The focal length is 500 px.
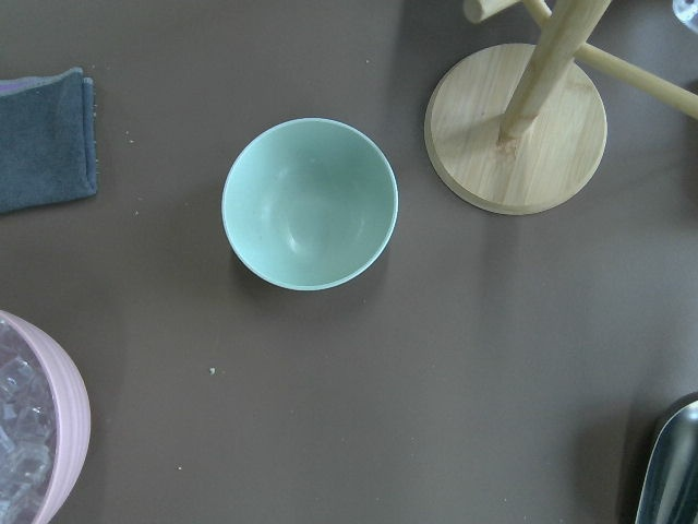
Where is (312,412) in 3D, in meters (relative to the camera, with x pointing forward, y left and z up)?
(0.412, 0.031, -0.124)

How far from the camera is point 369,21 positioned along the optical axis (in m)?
0.46

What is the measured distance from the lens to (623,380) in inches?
15.54

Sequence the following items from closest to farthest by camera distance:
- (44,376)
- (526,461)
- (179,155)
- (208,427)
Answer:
(44,376) → (526,461) → (208,427) → (179,155)

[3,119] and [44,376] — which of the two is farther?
[3,119]

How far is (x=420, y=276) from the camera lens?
16.59 inches

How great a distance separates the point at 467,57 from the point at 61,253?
39.8cm

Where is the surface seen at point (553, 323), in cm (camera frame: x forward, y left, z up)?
(40.6, -16.4, -5.1)

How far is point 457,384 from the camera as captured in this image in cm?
40.5

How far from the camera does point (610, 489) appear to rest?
0.38 metres

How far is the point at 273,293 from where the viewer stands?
1.411ft

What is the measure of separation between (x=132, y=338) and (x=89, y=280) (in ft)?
0.22

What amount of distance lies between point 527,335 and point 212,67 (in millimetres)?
366

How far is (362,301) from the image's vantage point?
0.42 metres

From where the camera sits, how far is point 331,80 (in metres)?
0.46

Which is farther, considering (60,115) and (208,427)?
(60,115)

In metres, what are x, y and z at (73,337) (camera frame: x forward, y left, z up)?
(0.439, 0.241, -0.067)

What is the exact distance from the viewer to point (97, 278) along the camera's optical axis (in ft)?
1.46

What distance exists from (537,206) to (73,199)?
0.41 metres

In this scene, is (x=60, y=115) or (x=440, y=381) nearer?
(x=440, y=381)

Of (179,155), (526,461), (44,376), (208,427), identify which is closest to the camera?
(44,376)

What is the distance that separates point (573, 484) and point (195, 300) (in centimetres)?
33.7

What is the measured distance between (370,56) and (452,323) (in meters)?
0.25
